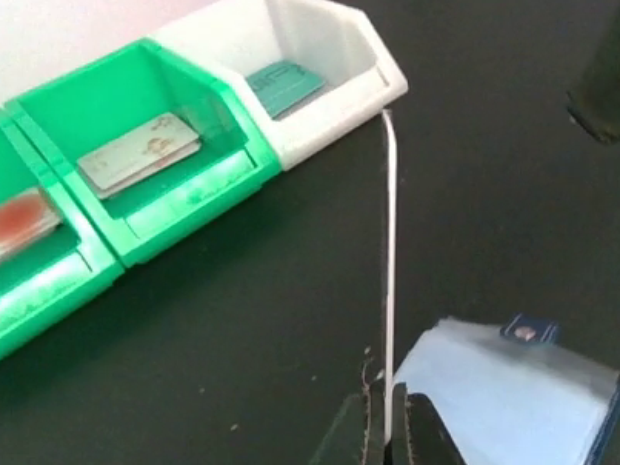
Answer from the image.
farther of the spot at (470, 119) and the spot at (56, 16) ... The spot at (56, 16).
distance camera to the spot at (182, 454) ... 312 mm.
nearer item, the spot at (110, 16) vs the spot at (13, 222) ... The spot at (13, 222).
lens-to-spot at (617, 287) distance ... 309 mm.
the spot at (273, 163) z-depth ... 417 mm.
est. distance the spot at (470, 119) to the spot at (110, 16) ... 407 mm.
